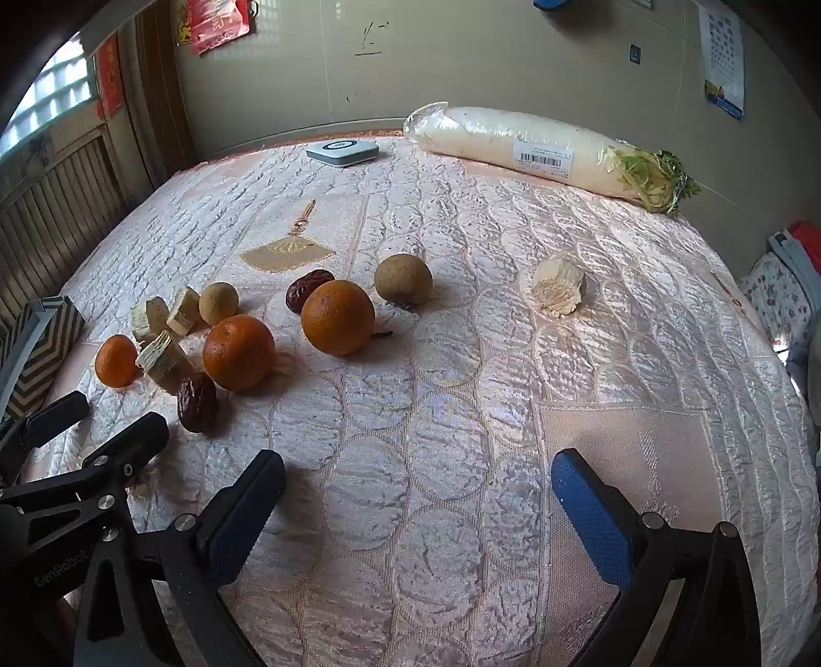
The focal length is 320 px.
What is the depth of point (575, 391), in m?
0.128
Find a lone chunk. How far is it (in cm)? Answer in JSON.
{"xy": [558, 293], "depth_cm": 14.7}
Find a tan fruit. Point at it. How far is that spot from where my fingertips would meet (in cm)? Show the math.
Where the fingertips would meet: at (415, 451), depth ≈ 12.9 cm
Tan fruit: at (403, 279), depth ≈ 14.4 cm
Forward = object depth − fingertip depth = 14.4 − 12.9 = 1.5 cm
Right of the fingertips ≈ -0.5 cm
Down from the fingertips ≈ -7.6 cm
Distance = √(forward² + right² + down²) = √(1.5² + (-0.5)² + (-7.6)²) = 7.8 cm
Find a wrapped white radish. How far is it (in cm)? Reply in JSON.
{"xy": [544, 149], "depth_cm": 23.7}
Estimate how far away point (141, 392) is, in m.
0.129
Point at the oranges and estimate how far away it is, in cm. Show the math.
Pixel: (337, 317)
Edges: (312, 345), (366, 292)
Size in pixels = √((366 − 312)² + (345 − 292)²) = 76 px
True size ≈ 3.2 cm
Distance = focal length × true size ÷ size in pixels = 320 × 3.2 ÷ 76 = 13.5 cm
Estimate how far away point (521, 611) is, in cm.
7.7
